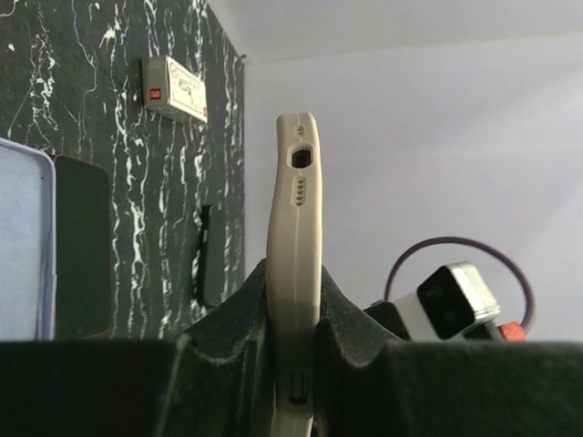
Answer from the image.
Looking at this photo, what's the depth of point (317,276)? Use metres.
0.093 metres from the camera.
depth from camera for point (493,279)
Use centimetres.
It's 73.8 centimetres away.
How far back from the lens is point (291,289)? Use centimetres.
Around 9.2 centimetres.
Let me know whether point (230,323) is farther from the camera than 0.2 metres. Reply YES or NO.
NO
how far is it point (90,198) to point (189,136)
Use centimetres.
Somewhere around 24.4 centimetres.
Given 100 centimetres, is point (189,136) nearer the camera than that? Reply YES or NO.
YES
